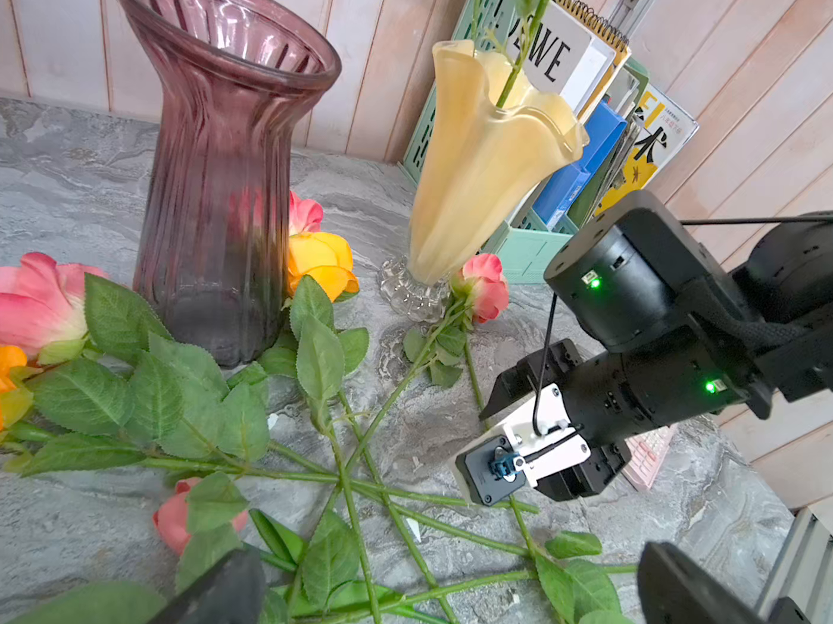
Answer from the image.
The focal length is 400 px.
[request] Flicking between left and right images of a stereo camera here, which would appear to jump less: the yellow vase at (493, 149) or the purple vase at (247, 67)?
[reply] The yellow vase.
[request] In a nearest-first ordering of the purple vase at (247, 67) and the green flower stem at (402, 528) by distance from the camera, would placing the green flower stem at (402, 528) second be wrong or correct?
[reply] Correct.
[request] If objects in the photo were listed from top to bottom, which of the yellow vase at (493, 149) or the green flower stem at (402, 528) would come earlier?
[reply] The yellow vase.
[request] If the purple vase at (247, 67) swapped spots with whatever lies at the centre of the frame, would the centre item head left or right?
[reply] Left.
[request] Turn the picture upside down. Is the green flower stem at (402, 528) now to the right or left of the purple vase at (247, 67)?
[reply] Left.
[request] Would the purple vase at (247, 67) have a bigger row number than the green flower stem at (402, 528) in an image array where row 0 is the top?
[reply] No.
